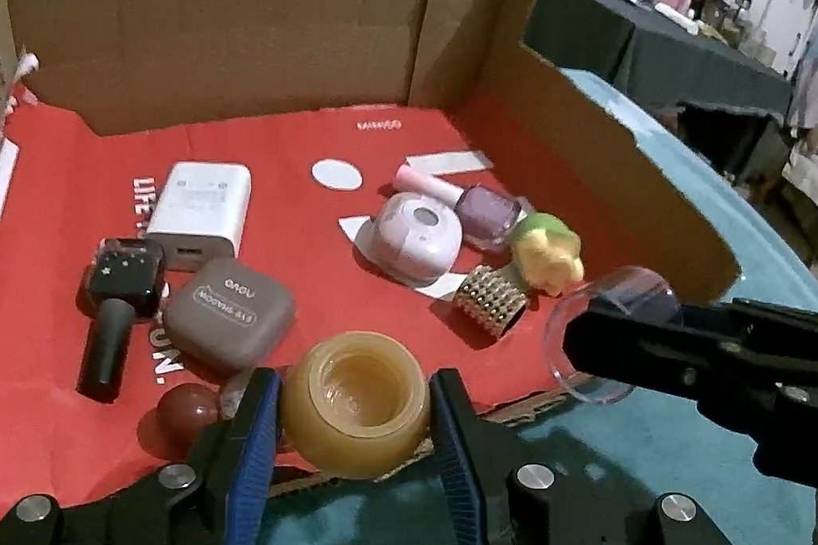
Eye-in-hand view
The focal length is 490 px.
Q: I'm about to grab the round waxy jar. How wide is it (m)? Round it.
A: about 0.03 m
Q: Tell me the distance from the viewpoint to the round waxy jar. Report lengths in m. Round it.
A: about 0.11 m
